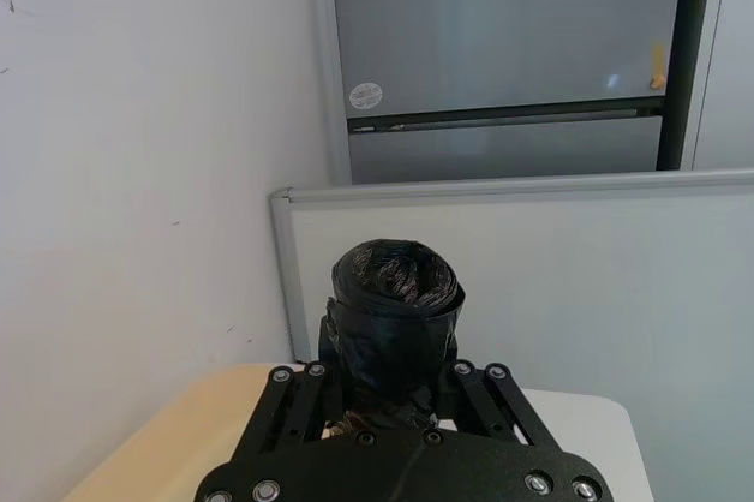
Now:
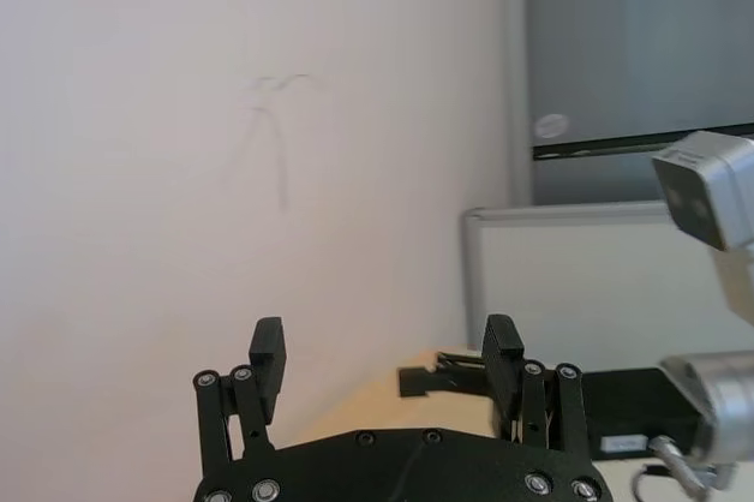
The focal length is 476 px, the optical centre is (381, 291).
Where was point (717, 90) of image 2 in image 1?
[521, 68]
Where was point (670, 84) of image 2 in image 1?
[480, 58]
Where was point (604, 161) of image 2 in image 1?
[422, 137]
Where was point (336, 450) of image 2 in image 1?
on the gripper
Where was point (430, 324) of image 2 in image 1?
[238, 330]
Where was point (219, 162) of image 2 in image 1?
out of view
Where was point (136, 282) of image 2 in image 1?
out of view
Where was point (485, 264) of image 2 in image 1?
[301, 254]
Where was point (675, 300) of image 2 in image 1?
[495, 284]
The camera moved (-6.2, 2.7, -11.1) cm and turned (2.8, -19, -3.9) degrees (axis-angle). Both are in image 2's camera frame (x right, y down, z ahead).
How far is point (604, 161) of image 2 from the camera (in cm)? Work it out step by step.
In image 1: (422, 137)
Lens distortion: small
Without the rotation = (422, 137) rotated by (-2.8, 19, 3.9) degrees = (601, 159)
Parallax in x = 601 − 604 = -3 px, too small to triangulate
Depth ≈ 96.8 cm
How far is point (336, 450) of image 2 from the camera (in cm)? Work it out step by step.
In image 1: it moves with the camera, so can't triangulate
Depth ≈ 10.9 cm
